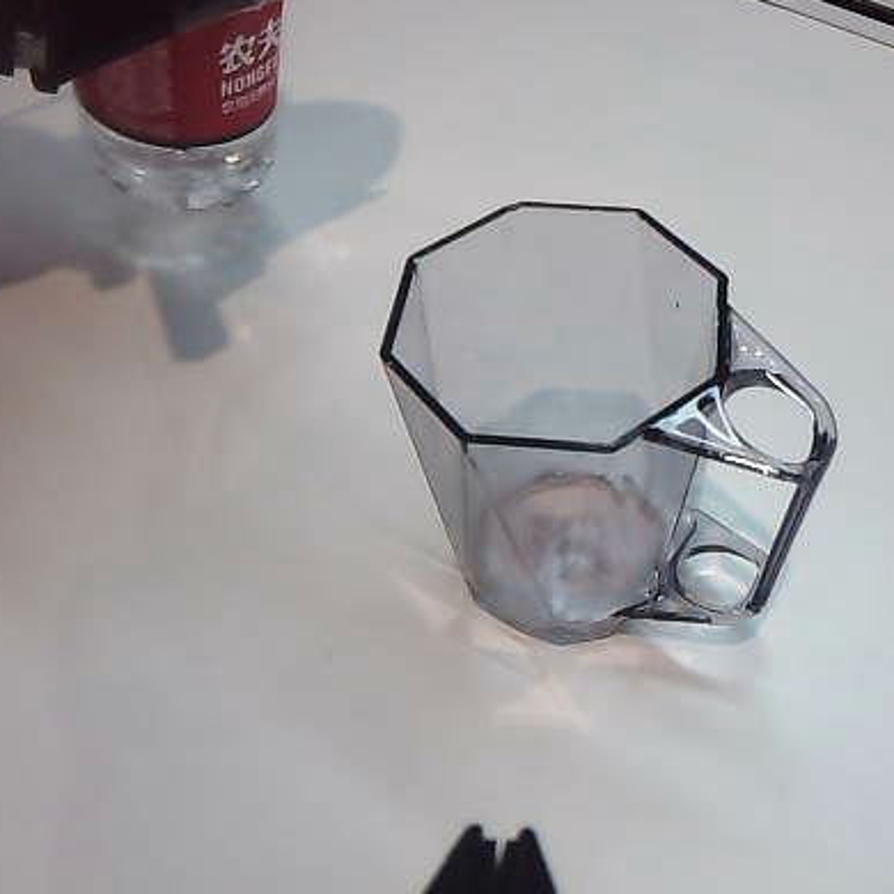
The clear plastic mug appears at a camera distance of 0.296m.
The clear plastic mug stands 0.101m high.
